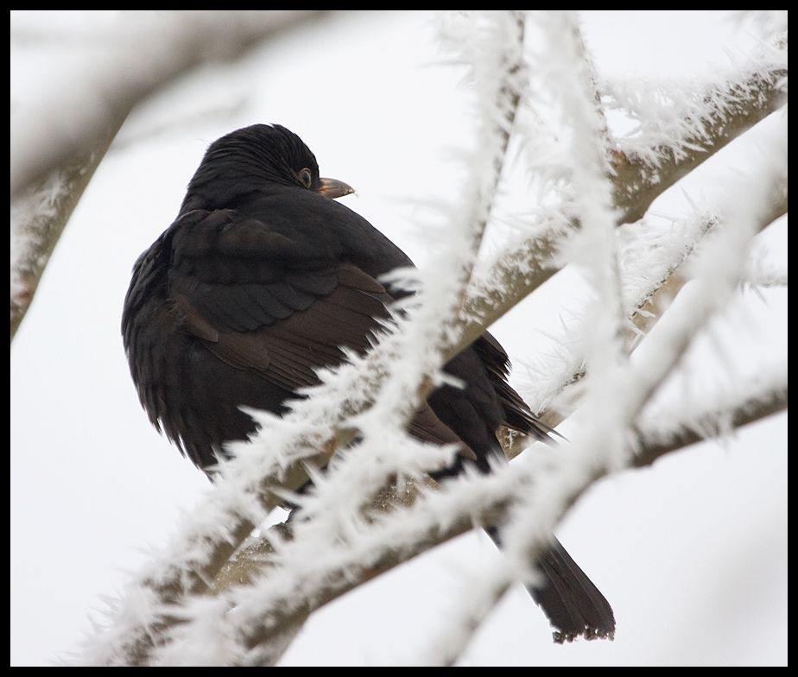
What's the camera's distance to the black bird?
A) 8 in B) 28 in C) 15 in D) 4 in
C)
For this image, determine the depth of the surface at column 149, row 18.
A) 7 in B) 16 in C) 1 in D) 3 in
A)
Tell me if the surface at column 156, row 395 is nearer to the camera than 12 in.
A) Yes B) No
B)
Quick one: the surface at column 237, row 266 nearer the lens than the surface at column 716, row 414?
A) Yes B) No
B)
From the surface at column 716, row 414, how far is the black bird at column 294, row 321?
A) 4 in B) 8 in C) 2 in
B)
